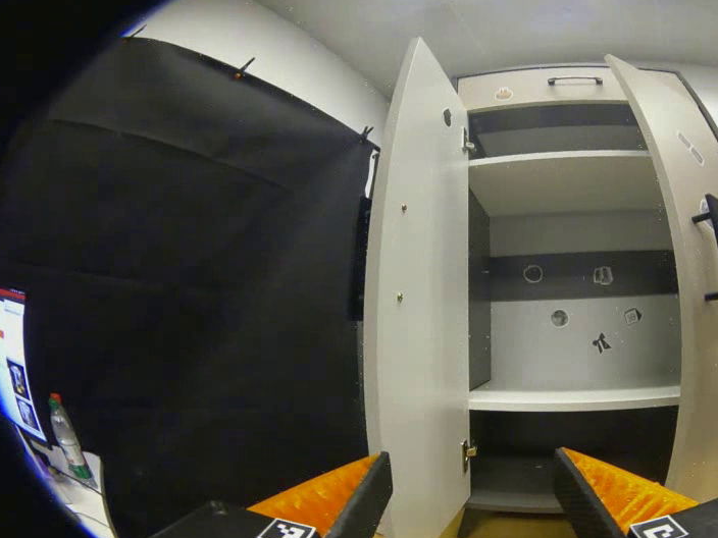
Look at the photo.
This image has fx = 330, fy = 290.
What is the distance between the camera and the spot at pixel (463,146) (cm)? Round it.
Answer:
It's 51cm away.
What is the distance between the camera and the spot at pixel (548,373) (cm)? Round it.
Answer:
It's 58cm away.
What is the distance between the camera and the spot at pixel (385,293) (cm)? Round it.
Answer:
It's 26cm away.
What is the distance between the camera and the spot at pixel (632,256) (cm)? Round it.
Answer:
It's 52cm away.
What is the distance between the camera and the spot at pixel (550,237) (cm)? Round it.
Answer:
It's 65cm away.
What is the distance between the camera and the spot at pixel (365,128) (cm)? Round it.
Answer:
It's 143cm away.
